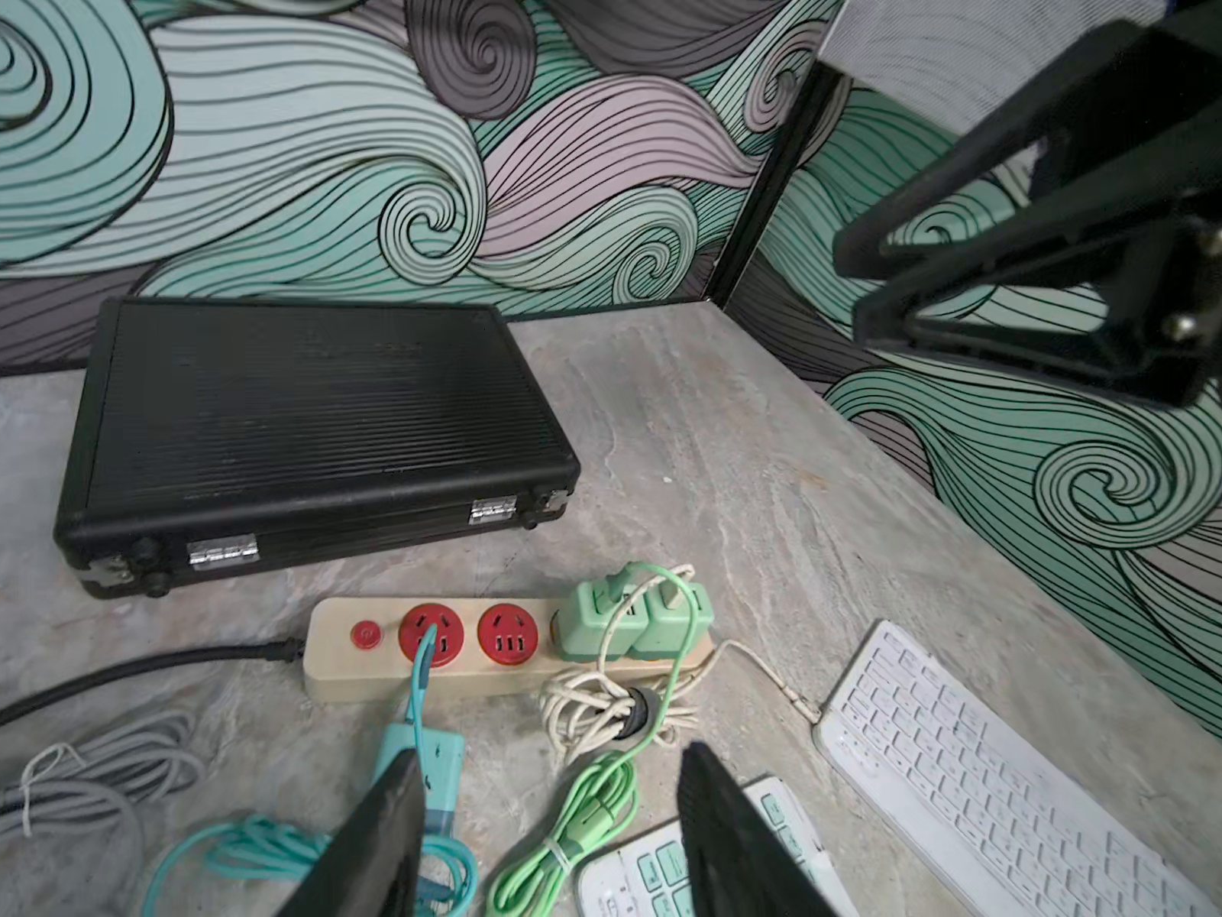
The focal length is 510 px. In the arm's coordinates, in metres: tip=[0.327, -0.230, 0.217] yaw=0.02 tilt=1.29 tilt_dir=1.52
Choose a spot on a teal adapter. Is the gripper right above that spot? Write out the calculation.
Teal adapter: pixel (445, 774)
Where the gripper would land: below the image
Gap right in the image ≈ -0.010 m
Gap up in the image ≈ 0.050 m
Image right, in the arm's axes = (cos(yaw), sin(yaw)) = (cos(0.02), sin(0.02)) = (1.000, 0.020)
Image up, in the arm's axes = (-sin(yaw), cos(yaw)) = (-0.020, 1.000)
Move = gap right × image right + gap up × image up = -0.010 × (1.000, 0.020) + 0.050 × (-0.020, 1.000) = (-0.011, 0.050) m
Target = tip + move = (0.327, -0.230) + (-0.011, 0.050) = (0.316, -0.180) m
Distance to move = √((-0.011)² + 0.050²) = 0.051 m
Lined up (within 0.02 m)? 0.051 ≥ 0.02, so no
